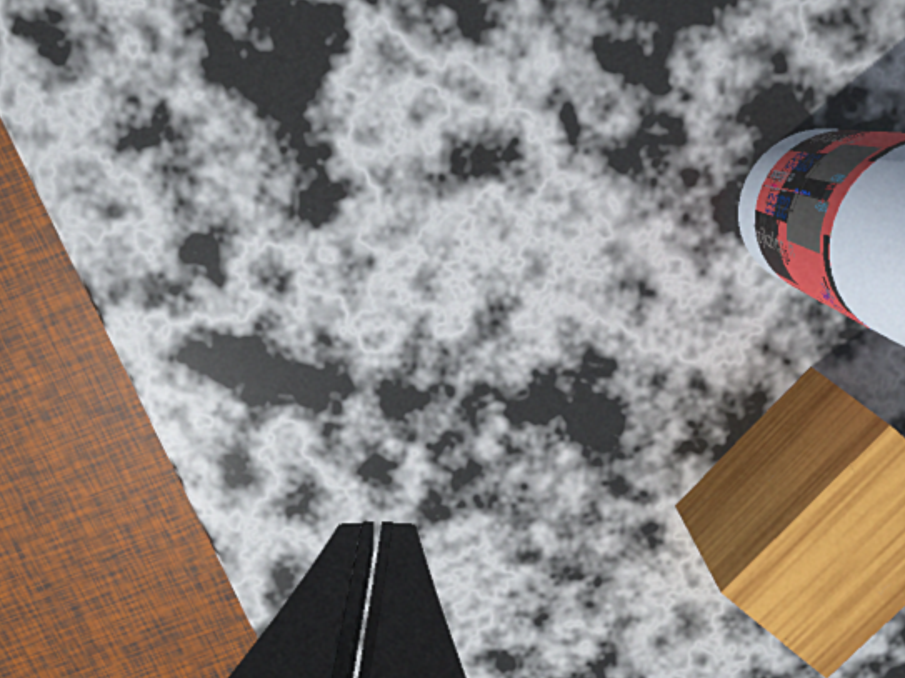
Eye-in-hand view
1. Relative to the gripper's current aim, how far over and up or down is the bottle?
Right by 96mm; up by 31mm.
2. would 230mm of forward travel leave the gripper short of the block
No.
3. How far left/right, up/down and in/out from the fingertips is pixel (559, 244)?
Right by 42mm; up by 15mm; forward by 148mm.
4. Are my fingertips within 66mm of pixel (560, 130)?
No.
